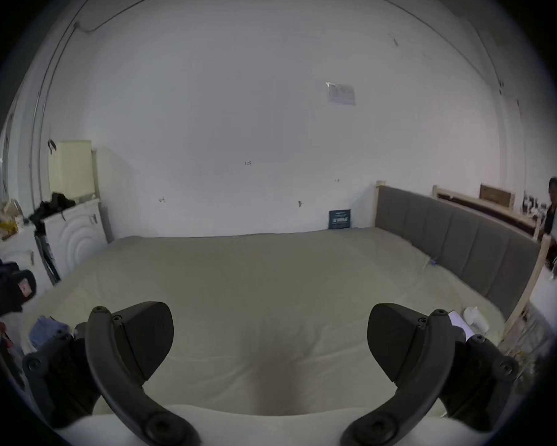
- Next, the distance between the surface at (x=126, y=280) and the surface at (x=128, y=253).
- 35.3cm.
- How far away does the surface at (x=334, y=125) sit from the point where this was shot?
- 104.5cm.
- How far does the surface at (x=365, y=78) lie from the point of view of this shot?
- 93.1cm.
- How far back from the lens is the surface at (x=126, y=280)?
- 56.0cm.
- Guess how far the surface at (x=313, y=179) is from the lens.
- 114.8cm.
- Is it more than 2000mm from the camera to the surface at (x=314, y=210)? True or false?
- False.
